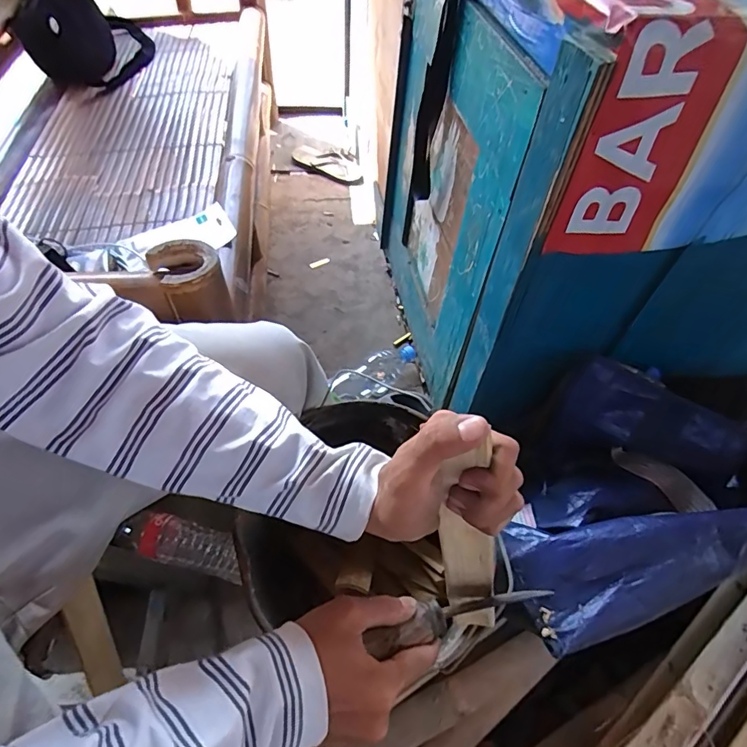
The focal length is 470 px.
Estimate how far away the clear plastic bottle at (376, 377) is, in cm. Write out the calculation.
Endpoints: (328, 380), (419, 373)
Actual size ~ 20.2 cm
Size in the image = sqrt((419 - 328)**2 + (380 - 373)**2) = 91 px
Depth = focal length * actual size / size in the image = 470 * 20.2 / 91 = 104.3 cm
